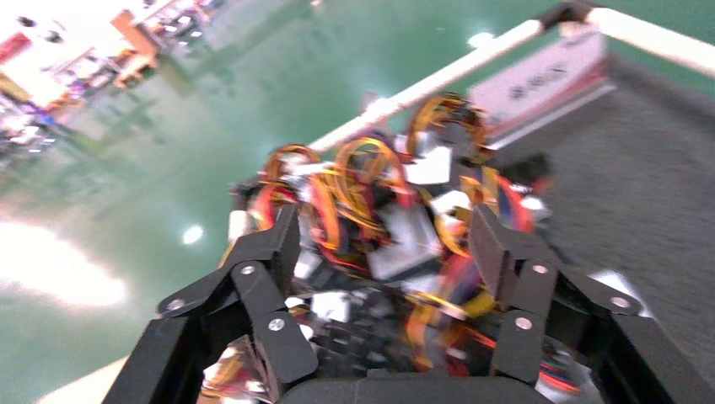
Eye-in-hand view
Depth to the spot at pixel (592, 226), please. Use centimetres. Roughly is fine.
42 centimetres
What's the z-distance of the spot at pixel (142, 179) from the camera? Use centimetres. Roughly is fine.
380 centimetres
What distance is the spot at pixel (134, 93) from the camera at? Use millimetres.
6461 millimetres
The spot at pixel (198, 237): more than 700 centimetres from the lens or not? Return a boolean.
false
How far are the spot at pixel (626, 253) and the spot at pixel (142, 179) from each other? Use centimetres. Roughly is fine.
427 centimetres
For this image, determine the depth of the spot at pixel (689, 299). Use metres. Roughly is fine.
0.34 metres
